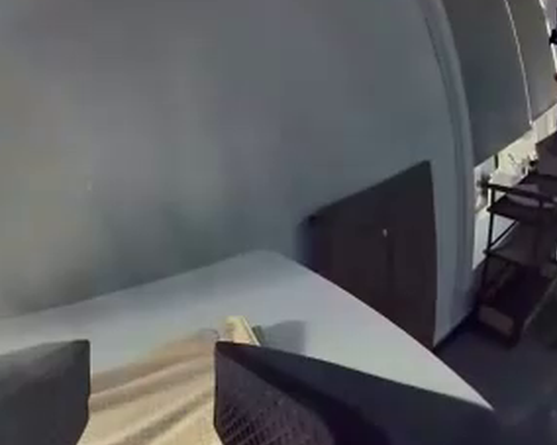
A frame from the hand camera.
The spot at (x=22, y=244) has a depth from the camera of 0.470 m.
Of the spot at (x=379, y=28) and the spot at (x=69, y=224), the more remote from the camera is the spot at (x=379, y=28).
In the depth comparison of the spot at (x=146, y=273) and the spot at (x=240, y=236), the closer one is the spot at (x=146, y=273).
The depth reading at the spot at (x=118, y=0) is 0.486 m.
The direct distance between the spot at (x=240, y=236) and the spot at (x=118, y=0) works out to 0.635 m.
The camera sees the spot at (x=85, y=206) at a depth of 0.533 m.
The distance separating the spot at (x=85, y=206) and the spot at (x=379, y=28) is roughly 1.041 m.
